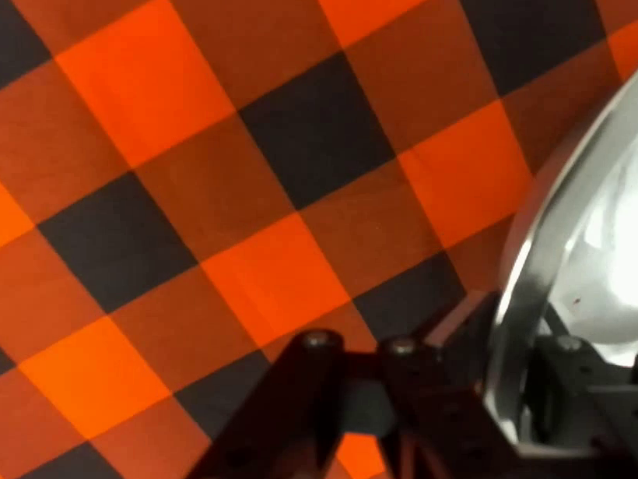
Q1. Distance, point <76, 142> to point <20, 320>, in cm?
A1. 7.5

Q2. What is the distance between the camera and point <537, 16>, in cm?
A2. 18.8

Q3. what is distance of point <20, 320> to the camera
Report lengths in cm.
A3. 23.1

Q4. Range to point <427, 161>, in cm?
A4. 20.6

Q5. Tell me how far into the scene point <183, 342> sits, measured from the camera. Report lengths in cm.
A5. 23.4

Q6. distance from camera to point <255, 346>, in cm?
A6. 23.5

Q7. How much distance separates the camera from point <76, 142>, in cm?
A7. 20.5

